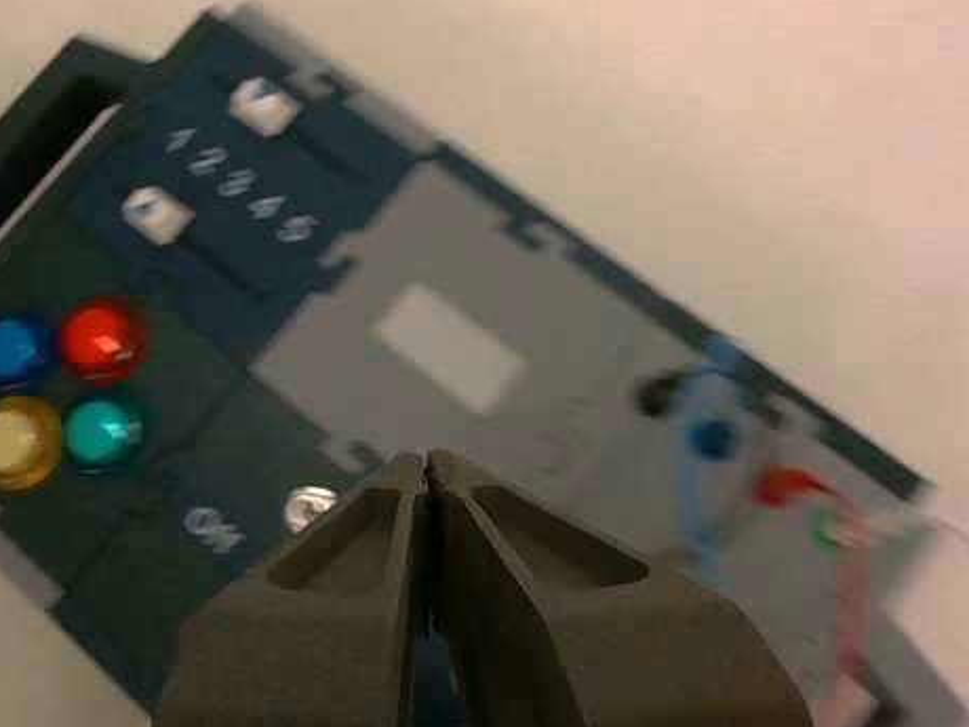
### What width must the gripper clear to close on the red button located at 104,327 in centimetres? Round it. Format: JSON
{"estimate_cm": 3}

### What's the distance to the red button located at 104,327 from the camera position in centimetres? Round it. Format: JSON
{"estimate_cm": 32}

